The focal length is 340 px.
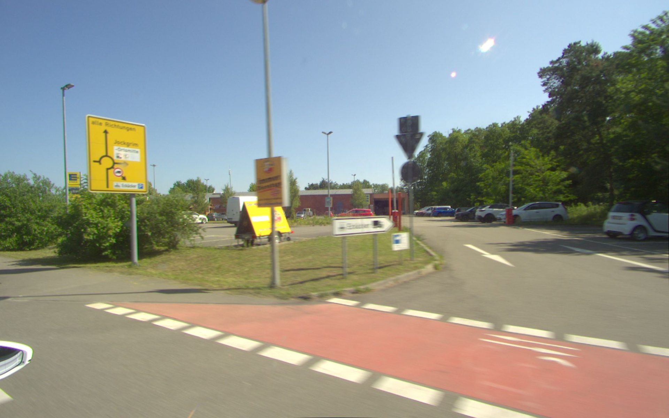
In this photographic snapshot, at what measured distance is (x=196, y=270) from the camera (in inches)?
403

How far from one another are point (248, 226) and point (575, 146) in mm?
22797

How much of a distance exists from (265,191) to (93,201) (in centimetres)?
917

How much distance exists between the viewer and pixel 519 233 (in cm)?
1732

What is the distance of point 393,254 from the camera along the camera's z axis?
36.2ft

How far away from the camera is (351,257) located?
10555 millimetres

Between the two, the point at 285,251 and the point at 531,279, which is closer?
the point at 531,279

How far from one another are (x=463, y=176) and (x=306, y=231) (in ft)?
196

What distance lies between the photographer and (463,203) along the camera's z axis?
6943 centimetres

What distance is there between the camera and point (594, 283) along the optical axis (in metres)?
7.13

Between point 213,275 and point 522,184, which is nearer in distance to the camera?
point 213,275

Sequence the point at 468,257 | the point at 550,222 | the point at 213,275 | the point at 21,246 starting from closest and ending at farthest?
the point at 213,275
the point at 468,257
the point at 21,246
the point at 550,222

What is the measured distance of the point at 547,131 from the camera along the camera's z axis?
27.6 metres

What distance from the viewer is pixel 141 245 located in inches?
541

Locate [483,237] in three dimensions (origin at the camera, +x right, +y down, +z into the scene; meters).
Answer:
(6.81, 0.98, 15.68)

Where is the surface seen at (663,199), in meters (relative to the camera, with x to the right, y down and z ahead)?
(19.14, -0.88, 19.92)

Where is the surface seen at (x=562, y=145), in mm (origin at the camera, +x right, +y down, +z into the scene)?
(16882, -4969, 25396)

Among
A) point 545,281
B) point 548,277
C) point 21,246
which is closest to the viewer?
point 545,281

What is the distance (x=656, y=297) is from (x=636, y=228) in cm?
979

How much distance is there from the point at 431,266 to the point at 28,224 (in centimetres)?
2081

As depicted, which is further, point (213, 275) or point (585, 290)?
point (213, 275)

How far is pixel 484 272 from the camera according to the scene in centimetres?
823

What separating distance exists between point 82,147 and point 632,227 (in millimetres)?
19543
